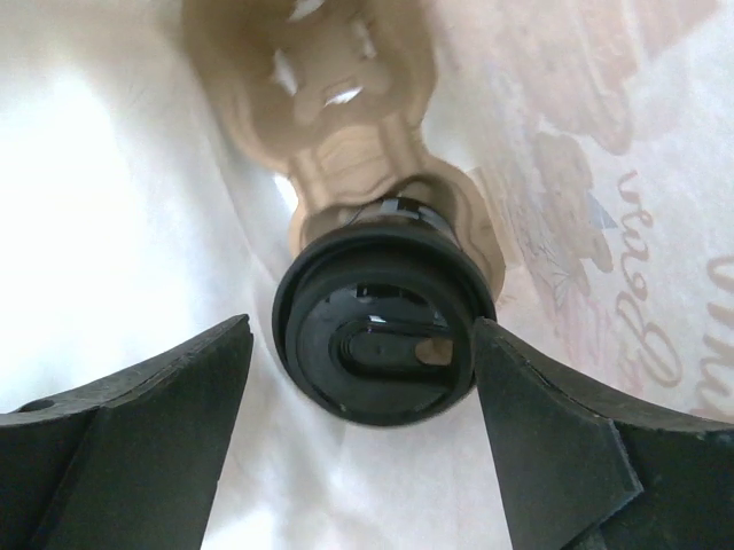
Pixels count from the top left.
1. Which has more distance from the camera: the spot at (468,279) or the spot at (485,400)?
The spot at (468,279).
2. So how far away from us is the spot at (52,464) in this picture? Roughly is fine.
0.06 meters.
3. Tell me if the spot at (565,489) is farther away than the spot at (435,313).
No.
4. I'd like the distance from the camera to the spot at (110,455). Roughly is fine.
0.07 meters.
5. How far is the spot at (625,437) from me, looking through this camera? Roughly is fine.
0.06 meters.
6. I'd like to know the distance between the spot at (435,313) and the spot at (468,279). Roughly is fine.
0.02 meters.
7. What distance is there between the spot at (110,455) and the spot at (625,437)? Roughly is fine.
0.08 meters.
